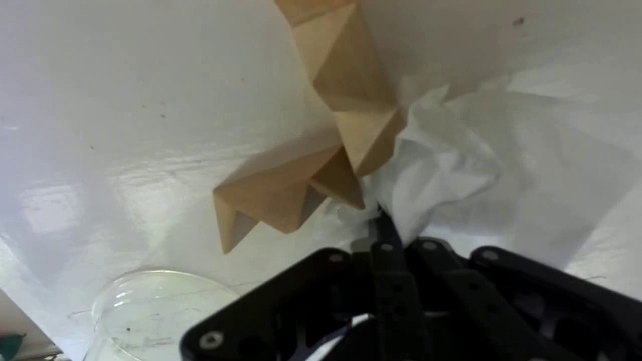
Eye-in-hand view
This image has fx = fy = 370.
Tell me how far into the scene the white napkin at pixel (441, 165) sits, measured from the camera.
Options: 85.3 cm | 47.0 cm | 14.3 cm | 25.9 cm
14.3 cm
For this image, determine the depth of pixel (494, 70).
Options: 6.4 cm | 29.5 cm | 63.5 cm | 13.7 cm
13.7 cm
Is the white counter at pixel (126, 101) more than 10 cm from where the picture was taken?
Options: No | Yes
Yes
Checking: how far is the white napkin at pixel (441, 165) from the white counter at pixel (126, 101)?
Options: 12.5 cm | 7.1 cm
12.5 cm
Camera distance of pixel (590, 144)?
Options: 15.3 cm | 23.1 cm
15.3 cm
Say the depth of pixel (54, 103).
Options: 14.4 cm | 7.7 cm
14.4 cm
